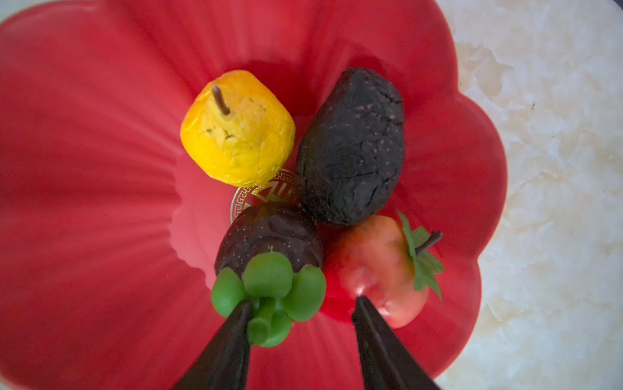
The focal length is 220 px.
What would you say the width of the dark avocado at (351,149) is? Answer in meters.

0.049 meters

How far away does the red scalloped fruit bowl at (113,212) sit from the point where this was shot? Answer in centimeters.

11.6 centimeters

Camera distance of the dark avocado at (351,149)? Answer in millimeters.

99 millimeters

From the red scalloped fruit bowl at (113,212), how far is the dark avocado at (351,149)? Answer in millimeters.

127 millimeters

